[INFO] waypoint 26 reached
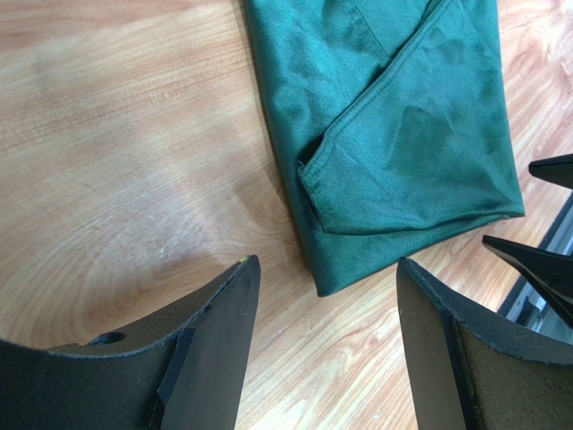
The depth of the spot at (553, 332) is 34.0 cm.
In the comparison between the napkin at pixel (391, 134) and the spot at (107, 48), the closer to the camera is the spot at (107, 48).
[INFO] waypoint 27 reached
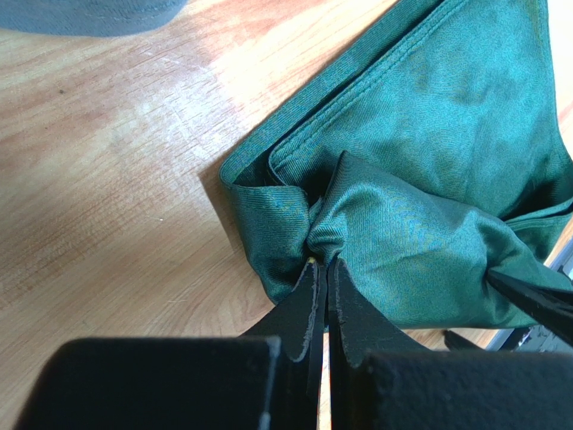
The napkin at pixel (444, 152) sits 19.2 cm from the camera.
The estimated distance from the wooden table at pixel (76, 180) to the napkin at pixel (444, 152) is 16.2 cm.
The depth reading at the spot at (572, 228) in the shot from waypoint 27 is 31.8 cm.
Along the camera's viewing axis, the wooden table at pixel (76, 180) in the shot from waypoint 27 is 11.4 cm out.
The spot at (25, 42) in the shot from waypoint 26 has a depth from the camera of 13.4 cm.
